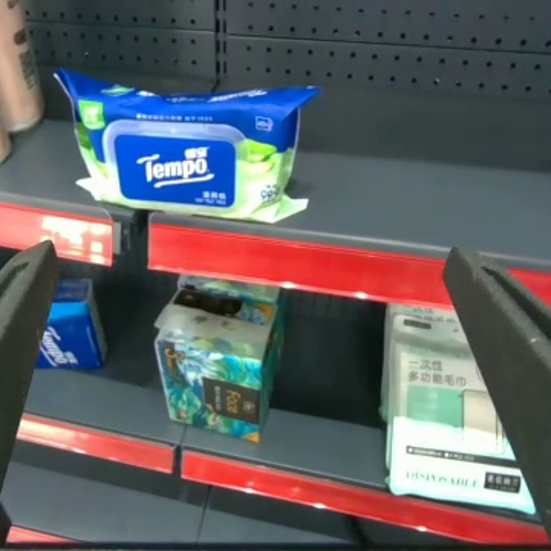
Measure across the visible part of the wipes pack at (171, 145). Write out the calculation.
True span ≈ 17.0 cm
Edge pixels: (78, 139), (292, 154)
Span in the image = sqrt((292 - 78)^2 + (154 - 139)^2) = 215 px
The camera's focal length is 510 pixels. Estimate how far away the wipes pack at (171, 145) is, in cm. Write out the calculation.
Distance = focal length * true span / span in the image = 510 * 17.0 / 215 = 40.3 cm
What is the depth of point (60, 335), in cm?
75.0
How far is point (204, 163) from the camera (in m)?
0.384
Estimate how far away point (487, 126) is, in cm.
53.7
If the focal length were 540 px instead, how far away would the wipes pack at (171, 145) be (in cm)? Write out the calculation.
Distance = focal length * true span / span in the image = 540 * 17.0 / 215 = 42.7 cm
